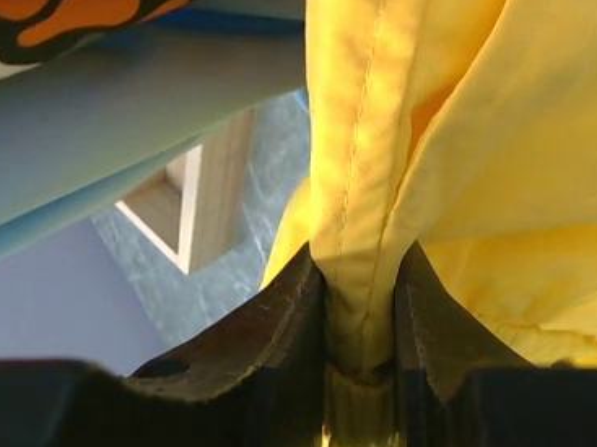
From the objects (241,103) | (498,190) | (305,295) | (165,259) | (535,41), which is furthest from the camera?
(165,259)

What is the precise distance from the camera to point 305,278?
0.115 meters

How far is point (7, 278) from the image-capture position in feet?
2.623

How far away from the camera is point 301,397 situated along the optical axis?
0.288ft

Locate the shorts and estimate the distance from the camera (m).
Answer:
(505,31), 0.127 m

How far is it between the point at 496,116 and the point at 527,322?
0.091m

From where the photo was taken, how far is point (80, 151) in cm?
23.9

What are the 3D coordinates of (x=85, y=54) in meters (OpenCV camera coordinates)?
(-0.082, -0.066, 0.256)

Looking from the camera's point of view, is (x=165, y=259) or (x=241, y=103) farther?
(x=165, y=259)

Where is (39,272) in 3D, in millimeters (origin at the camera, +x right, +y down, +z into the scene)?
(-306, 56, 818)

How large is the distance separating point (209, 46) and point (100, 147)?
0.280 ft

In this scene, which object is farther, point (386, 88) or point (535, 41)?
point (535, 41)

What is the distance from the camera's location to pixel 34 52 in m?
0.211

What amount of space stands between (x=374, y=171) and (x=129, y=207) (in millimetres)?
514

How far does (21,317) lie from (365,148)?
768 millimetres

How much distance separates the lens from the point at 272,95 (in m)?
0.324

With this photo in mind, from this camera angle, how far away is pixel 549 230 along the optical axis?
0.183 metres

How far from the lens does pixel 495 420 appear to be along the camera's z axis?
3.2 cm
